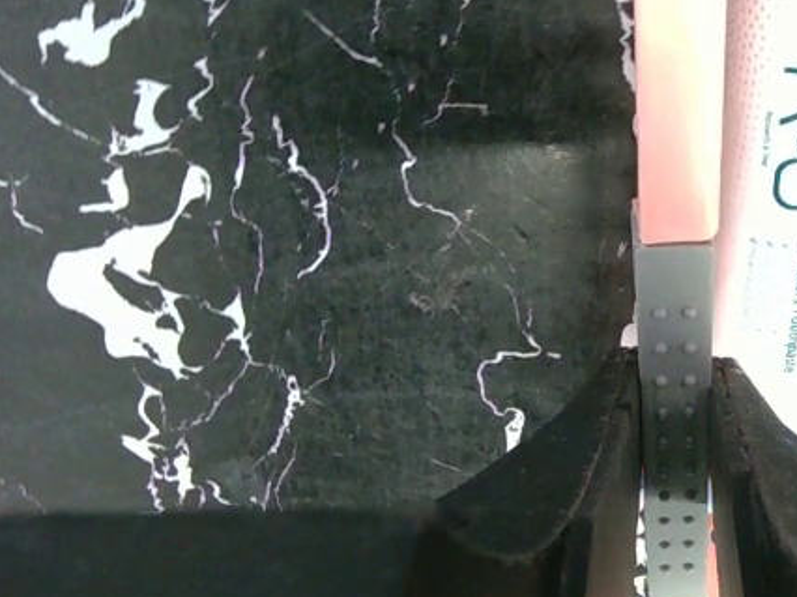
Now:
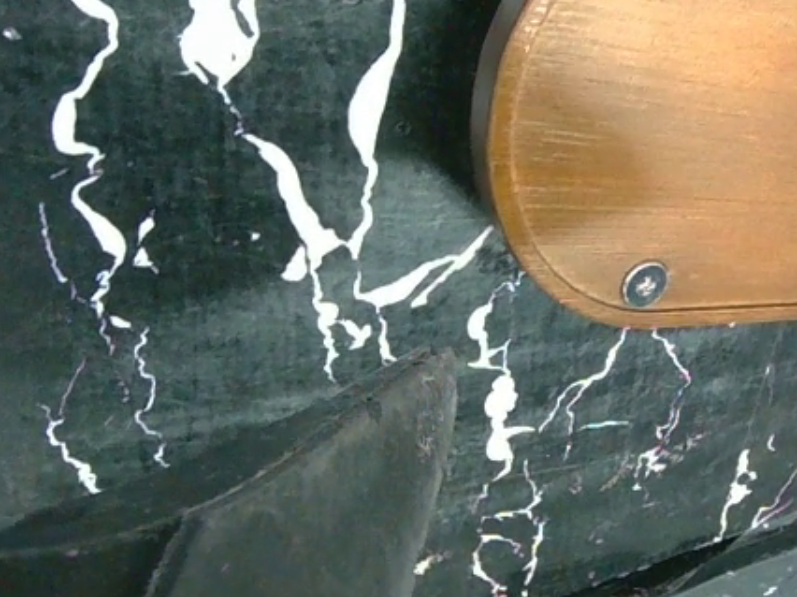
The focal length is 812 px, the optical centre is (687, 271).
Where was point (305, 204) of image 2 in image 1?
out of view
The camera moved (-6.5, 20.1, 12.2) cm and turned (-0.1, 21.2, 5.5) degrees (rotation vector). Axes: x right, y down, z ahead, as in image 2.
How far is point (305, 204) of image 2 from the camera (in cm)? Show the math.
Same point in image 1: out of view, so can't triangulate
Depth by eye ≈ 15.8 cm
